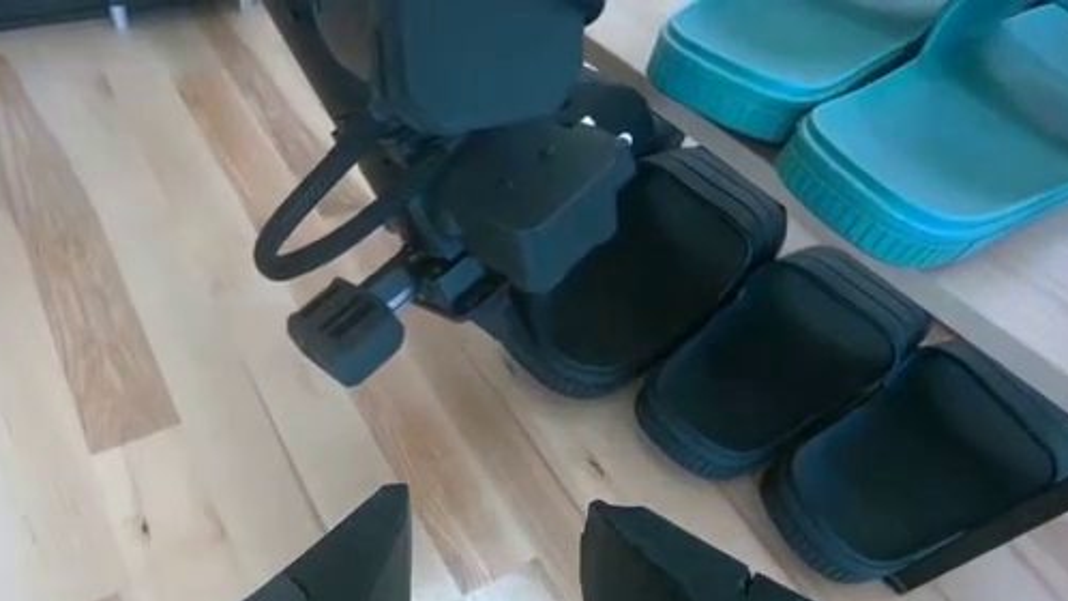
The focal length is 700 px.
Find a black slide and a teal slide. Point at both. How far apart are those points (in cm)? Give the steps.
Black slide: pixel (801, 346), depth: about 40.3 cm
Teal slide: pixel (933, 159), depth: about 27.1 cm
Gap across the image: about 6.7 cm
Depth gap = 40.3 - 27.1 = 13.2 cm
Total distance = sqrt(gap across the image^2 + depth gap^2) = sqrt(6.7^2 + 13.2^2) = 14.8 cm
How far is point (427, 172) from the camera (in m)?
0.26
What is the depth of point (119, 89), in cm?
52.1
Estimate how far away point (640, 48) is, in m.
0.32
